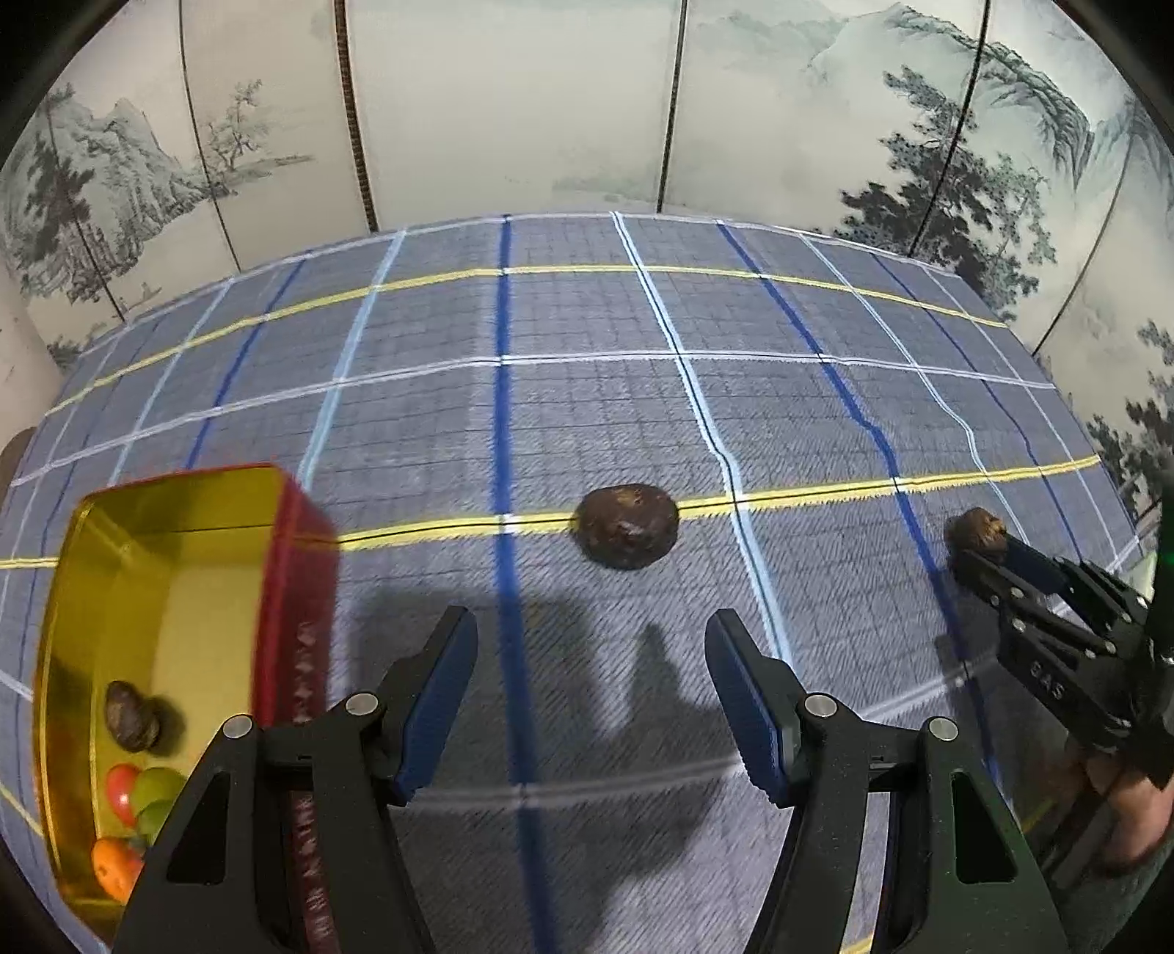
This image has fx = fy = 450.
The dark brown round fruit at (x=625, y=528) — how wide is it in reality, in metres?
0.04 m
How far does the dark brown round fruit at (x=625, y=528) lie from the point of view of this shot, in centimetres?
16 cm
